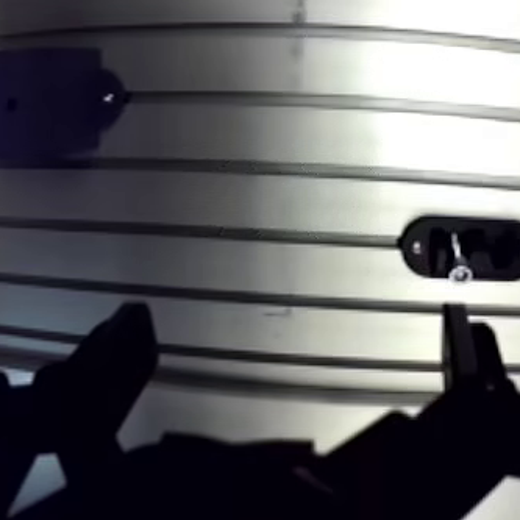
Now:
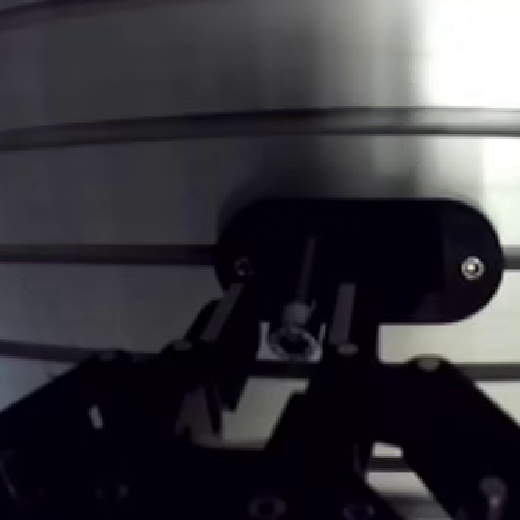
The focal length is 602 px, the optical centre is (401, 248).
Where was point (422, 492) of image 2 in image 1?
hidden
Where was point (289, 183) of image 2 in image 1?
[440, 208]
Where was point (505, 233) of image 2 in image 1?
out of view
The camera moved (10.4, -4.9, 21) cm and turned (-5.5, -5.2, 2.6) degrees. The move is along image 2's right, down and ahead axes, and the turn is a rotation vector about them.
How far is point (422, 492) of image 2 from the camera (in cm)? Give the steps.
Match in image 1: hidden, so can't triangulate
Estimated depth: about 26.2 cm
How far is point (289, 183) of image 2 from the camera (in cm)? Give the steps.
Match in image 1: (440, 208)
Lens distortion: small
Without the rotation = (440, 208) rotated by (5.5, 5.2, -2.6) degrees = (493, 146)
Disparity in x = 493 - 289 = 204 px
Pixels from centre = 493 - 401 = 92 px
Depth = (focal length * move right - pixels from centre * move ahead) / disparity = (602 * 10.4 - 92 * 21) / 204 = (6260.8 - 1932) / 204 = 4328.8 / 204 = 21.2 cm
